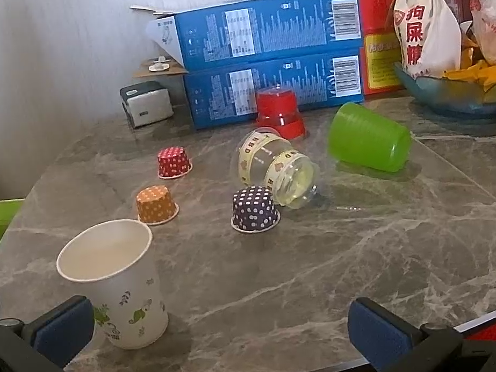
From the image, the width of the green plastic cup at (365, 138) is estimated at 64 millimeters.
The distance from the camera to the red cup at (275, 102) comes out to 562 millimeters.
